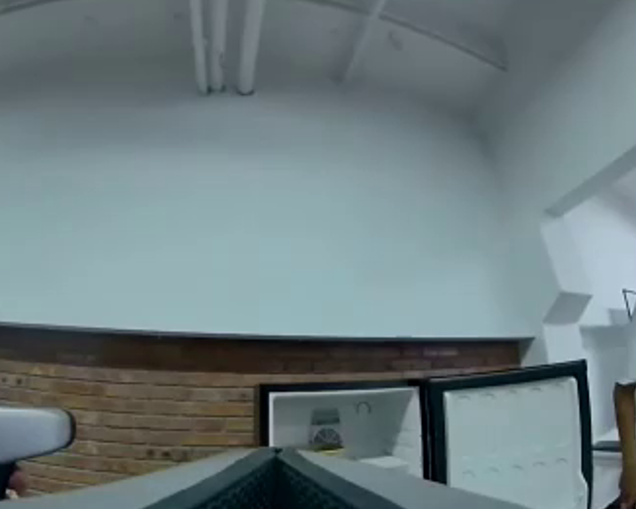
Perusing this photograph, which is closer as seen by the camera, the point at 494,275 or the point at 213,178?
the point at 213,178

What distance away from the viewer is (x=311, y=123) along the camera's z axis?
1573mm

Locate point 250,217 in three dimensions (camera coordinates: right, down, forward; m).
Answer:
(-0.280, -0.160, 1.224)

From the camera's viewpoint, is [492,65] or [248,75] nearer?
[248,75]

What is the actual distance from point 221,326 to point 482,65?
7.539ft

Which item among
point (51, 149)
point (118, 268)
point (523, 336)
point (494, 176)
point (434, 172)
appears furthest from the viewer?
point (494, 176)

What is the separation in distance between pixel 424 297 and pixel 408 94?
150.6 cm

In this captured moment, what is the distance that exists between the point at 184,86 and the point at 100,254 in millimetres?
1055

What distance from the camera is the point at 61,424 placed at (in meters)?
0.11

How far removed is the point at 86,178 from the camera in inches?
43.15

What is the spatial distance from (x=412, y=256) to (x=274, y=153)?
2.702ft

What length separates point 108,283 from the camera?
3.095 feet

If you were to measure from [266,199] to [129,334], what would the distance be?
801mm

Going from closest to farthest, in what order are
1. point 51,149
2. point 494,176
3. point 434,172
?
point 51,149 → point 434,172 → point 494,176

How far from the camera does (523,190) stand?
5.547ft

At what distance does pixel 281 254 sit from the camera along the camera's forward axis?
1.19m

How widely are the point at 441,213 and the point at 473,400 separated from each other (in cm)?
115.8

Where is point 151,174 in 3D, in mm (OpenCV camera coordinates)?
(-725, -374, 1187)

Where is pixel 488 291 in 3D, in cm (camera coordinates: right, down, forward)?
(90.4, 17.3, 145.7)

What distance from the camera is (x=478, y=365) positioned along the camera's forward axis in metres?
1.39

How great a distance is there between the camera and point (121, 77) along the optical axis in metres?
1.40

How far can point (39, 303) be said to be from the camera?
2.727 feet

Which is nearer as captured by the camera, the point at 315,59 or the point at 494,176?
the point at 315,59
